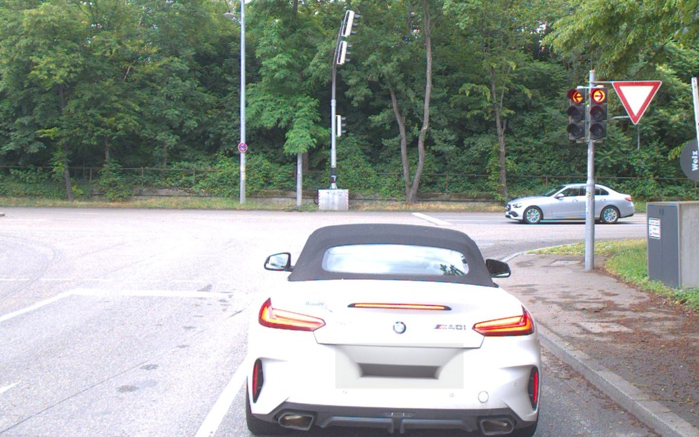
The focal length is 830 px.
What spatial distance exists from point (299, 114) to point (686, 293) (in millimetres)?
30333

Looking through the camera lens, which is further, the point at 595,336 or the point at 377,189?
the point at 377,189

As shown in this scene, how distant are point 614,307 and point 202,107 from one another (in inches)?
1419

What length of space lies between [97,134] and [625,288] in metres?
30.8

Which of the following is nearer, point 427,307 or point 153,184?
point 427,307

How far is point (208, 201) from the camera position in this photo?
40.0 meters

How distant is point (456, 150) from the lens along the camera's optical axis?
41.2 meters

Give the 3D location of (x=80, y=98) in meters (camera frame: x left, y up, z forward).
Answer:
(12.24, 5.20, 38.05)

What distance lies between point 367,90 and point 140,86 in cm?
1415

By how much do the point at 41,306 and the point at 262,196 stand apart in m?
30.2

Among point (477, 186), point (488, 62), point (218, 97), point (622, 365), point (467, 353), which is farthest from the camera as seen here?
point (218, 97)

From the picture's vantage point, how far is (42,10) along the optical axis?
118 feet

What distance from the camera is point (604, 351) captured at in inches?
309

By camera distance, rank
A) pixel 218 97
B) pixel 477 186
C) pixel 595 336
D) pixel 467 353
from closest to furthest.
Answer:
pixel 467 353 < pixel 595 336 < pixel 477 186 < pixel 218 97

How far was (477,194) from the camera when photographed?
40818 mm

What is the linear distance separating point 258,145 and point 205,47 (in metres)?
5.59

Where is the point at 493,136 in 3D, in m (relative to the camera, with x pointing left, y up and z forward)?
(-7.10, 3.85, 40.64)

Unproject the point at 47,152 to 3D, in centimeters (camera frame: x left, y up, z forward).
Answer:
(1470, 310, 4089)

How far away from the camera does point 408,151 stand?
42.4m

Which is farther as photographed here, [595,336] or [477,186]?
[477,186]

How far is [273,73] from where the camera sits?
131ft

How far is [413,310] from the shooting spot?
15.1ft

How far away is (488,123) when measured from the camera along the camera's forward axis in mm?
43237
